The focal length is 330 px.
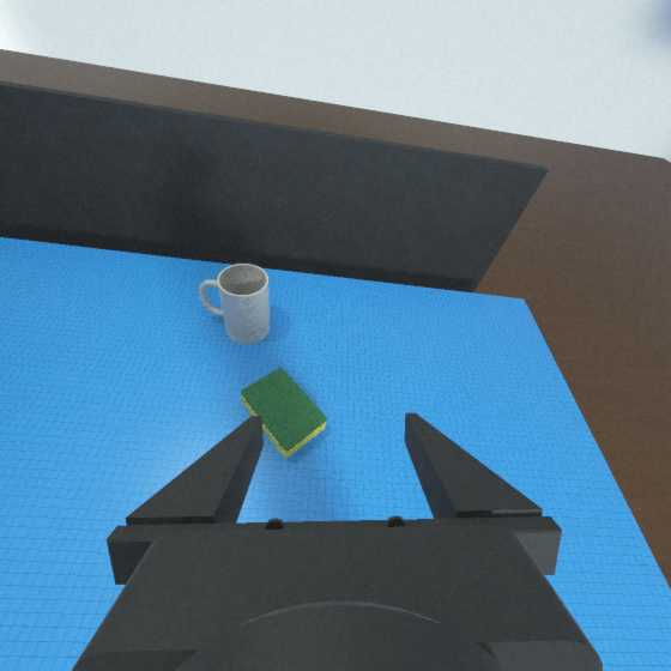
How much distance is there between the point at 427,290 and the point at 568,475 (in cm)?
39.2

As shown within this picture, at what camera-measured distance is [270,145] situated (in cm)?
66.7

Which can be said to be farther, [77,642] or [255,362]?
[255,362]

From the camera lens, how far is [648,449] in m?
1.439

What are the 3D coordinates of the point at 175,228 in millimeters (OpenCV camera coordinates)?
(-399, -267, 817)

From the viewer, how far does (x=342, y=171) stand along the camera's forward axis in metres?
0.704

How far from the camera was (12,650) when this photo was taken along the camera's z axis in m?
0.290

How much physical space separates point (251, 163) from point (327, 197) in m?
0.177

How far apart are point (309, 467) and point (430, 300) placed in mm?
413

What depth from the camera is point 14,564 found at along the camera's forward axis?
327 mm

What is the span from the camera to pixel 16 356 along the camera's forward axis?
0.469 metres

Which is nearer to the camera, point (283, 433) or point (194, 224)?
point (283, 433)

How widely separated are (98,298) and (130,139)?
1.155ft

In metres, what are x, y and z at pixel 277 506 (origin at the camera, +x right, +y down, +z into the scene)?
(-0.069, 0.204, 0.391)

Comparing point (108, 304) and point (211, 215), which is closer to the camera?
point (108, 304)

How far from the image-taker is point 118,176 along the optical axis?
2.368 ft

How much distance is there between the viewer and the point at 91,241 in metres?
0.852
